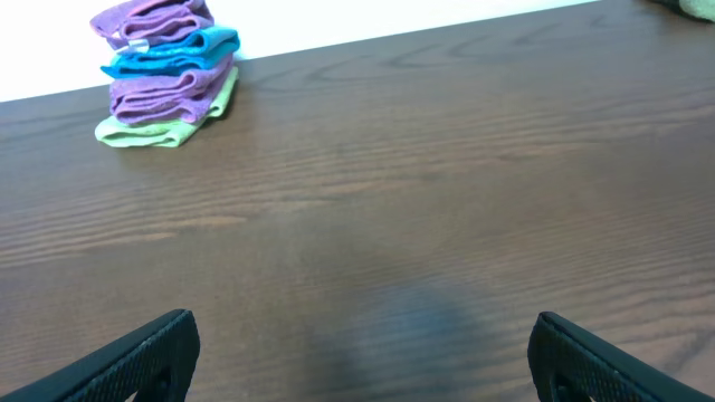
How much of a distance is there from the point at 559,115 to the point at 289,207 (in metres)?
0.304

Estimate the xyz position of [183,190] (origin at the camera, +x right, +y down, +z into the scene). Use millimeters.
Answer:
(-172, -11, 353)

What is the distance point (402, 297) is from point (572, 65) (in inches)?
16.12

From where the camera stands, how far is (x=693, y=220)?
0.914 feet

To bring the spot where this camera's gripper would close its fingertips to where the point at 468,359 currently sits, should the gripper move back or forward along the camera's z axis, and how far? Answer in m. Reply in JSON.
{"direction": "forward", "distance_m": 0.125}

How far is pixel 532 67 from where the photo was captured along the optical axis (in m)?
0.473

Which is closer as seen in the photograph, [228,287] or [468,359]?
[468,359]

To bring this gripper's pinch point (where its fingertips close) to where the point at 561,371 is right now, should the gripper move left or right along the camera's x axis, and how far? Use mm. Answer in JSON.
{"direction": "right", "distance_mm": 46}

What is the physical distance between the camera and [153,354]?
77mm

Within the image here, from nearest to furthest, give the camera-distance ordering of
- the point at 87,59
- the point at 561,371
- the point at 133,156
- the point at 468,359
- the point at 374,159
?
1. the point at 561,371
2. the point at 468,359
3. the point at 374,159
4. the point at 133,156
5. the point at 87,59

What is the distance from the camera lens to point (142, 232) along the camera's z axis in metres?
0.317

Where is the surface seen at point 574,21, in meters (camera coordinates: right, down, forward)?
(0.340, -0.285, 0.568)

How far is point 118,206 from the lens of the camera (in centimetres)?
34.5

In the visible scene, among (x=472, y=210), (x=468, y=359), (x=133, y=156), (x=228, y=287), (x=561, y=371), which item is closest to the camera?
(x=561, y=371)

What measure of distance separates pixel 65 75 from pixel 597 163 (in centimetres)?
70.9

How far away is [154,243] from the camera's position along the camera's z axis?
307 mm

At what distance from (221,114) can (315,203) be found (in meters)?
0.213

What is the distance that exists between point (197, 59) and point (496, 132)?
335mm

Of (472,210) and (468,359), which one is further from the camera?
(472,210)

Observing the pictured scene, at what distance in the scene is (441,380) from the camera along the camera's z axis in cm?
21.3

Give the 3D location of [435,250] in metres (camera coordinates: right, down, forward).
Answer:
(0.058, 0.038, 0.279)

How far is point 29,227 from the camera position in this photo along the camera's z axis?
0.334 meters

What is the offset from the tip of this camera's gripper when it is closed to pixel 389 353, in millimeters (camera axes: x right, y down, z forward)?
(19, 61, 131)

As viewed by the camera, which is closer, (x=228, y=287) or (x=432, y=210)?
(x=228, y=287)

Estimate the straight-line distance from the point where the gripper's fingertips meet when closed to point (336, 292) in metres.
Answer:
0.169

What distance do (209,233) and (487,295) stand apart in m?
0.229

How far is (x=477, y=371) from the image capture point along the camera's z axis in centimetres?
21.5
